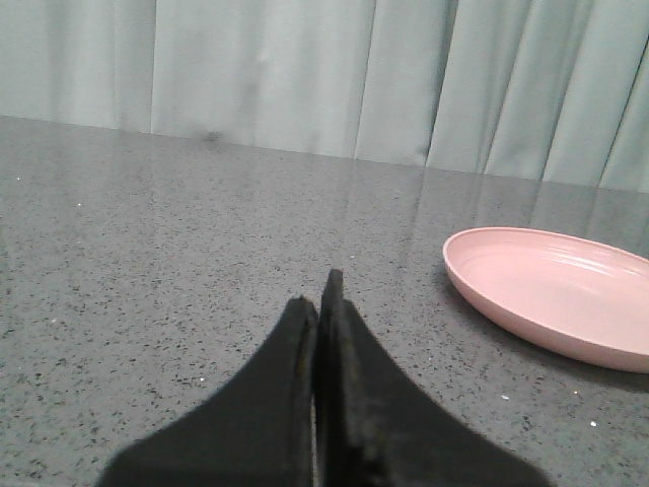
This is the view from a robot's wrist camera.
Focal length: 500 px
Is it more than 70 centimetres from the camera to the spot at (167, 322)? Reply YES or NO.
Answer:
NO
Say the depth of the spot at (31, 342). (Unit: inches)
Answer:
~10.4 inches
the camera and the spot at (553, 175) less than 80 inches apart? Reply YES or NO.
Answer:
YES
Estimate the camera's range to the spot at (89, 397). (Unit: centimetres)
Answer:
~23.1 centimetres
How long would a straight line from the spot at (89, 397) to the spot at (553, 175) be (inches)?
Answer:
~30.0 inches
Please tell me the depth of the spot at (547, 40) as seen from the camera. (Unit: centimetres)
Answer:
~73.4 centimetres
